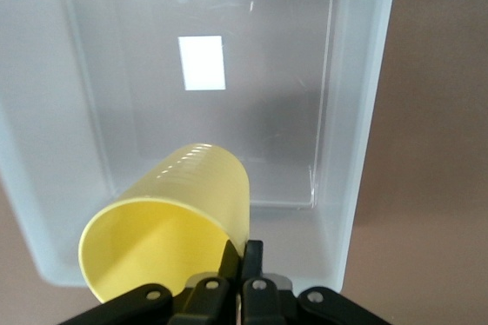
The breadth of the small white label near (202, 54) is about 3.5 cm.
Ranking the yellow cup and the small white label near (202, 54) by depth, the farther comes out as the small white label.
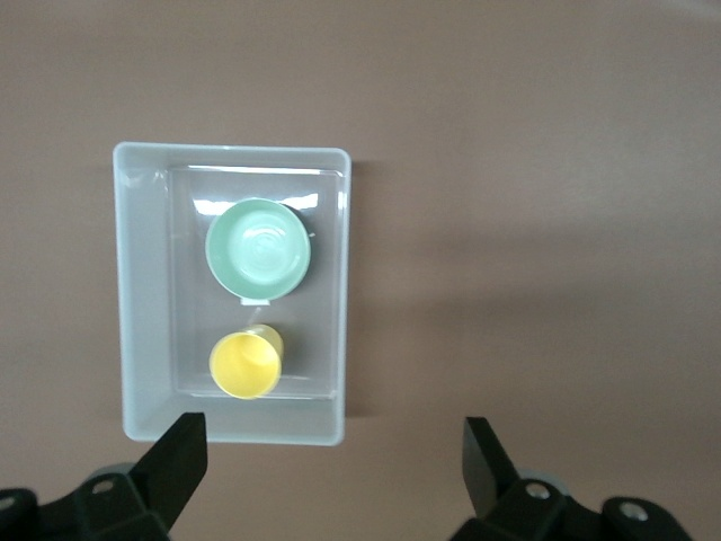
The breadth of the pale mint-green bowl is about 12.5 cm.
